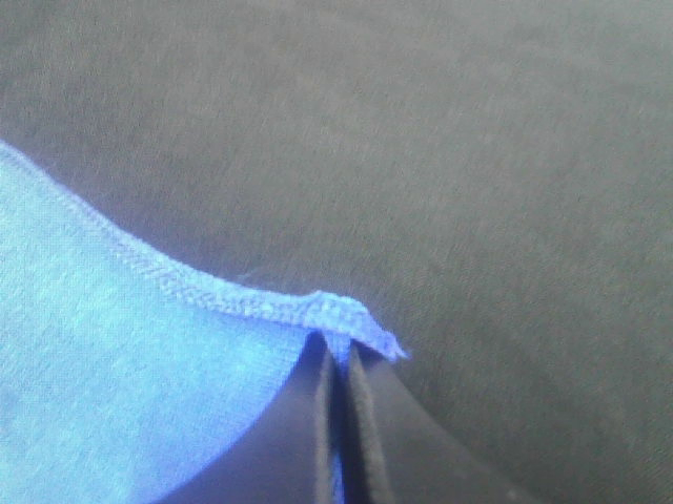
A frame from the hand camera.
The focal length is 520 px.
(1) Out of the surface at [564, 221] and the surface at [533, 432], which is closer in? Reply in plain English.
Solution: Between the surface at [564, 221] and the surface at [533, 432], the one closer to the camera is the surface at [533, 432].
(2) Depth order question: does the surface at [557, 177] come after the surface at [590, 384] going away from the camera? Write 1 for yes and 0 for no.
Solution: 1
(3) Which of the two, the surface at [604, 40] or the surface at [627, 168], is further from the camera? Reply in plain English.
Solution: In this photo, of the surface at [604, 40] and the surface at [627, 168], the more distant one is the surface at [604, 40].
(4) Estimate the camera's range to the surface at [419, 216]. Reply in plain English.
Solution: Looking through the camera, the surface at [419, 216] is about 31.0 centimetres away.
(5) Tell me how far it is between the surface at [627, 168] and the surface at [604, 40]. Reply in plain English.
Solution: distance from the surface at [627, 168] to the surface at [604, 40] is roughly 13.3 centimetres
